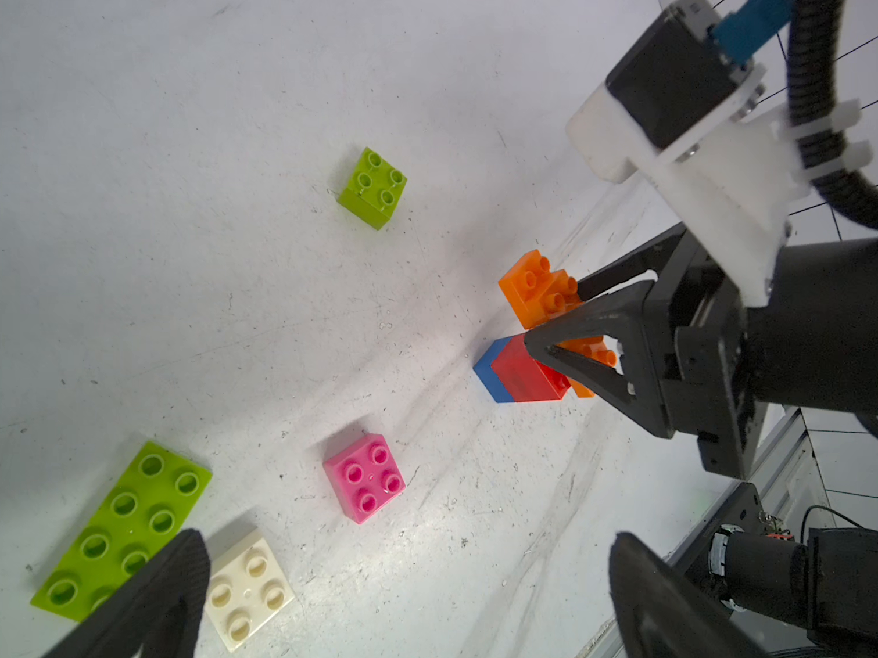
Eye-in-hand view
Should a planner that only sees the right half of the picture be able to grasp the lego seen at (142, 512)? No
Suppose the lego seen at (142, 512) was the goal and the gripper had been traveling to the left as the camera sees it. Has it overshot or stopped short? Stopped short
